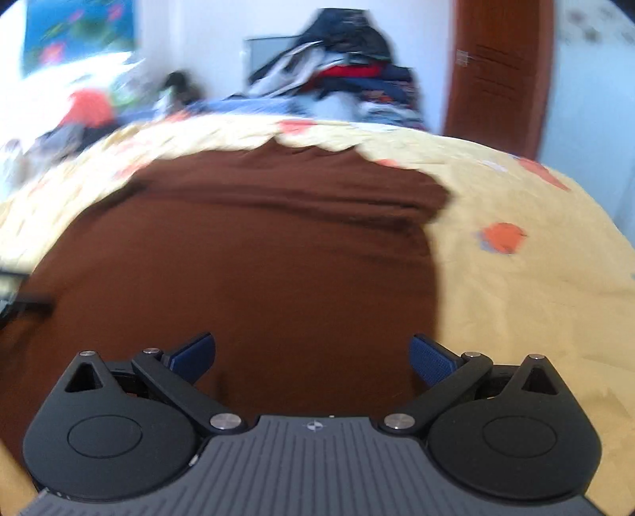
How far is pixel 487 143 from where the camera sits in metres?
2.071

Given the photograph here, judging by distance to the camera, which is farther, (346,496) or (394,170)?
(394,170)

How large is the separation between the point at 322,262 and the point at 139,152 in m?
0.535

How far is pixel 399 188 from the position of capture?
0.348 meters

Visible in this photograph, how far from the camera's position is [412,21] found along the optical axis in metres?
1.645

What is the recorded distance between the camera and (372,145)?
515mm

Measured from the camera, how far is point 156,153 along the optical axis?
0.497 metres

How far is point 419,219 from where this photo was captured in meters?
0.288

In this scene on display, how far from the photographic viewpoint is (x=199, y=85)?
244.3cm

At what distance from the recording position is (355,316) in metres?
0.192

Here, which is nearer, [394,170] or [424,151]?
[394,170]

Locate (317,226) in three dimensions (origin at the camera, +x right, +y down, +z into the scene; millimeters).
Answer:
(3, -37, 274)

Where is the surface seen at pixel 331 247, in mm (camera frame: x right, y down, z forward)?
(15, -16, 249)

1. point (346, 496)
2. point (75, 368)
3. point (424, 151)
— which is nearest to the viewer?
point (346, 496)

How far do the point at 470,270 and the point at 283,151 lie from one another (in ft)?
1.150

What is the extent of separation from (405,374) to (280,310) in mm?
90

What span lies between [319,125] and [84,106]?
1.389 metres

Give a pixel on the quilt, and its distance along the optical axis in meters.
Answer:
(516, 286), 0.214 meters
